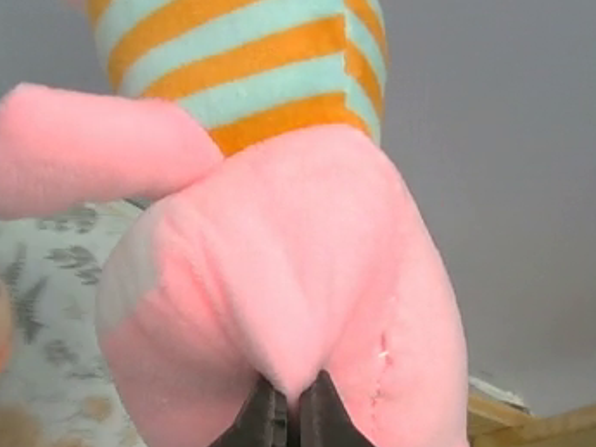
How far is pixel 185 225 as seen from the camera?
13.4 cm

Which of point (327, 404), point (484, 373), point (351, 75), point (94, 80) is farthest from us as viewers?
point (484, 373)

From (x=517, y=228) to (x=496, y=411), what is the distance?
16.0 cm

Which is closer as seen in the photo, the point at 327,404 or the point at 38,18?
the point at 327,404

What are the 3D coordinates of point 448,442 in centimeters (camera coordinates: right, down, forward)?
(3.3, 4.7, 14.3)

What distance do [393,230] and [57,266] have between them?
364mm

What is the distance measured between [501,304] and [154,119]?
40.0cm

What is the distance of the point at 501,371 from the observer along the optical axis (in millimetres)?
581

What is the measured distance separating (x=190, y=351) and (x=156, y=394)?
0.67 inches

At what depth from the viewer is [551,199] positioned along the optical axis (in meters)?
0.41

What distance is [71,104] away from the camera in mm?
159

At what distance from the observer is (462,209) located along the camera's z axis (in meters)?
0.43

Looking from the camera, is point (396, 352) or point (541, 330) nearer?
point (396, 352)

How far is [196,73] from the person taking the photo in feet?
0.54

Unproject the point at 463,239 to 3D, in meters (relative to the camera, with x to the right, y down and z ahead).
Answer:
(0.111, 0.011, 0.456)

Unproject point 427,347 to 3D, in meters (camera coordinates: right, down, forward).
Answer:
(0.028, 0.027, 0.143)

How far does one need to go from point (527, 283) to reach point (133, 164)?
1.249ft

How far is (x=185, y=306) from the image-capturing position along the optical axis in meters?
0.13

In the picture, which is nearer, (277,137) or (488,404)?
(277,137)

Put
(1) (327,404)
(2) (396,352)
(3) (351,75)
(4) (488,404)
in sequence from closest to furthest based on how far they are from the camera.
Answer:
(1) (327,404), (2) (396,352), (3) (351,75), (4) (488,404)

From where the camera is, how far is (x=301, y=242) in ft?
0.44

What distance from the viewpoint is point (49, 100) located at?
158 millimetres

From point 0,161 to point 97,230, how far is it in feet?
1.11
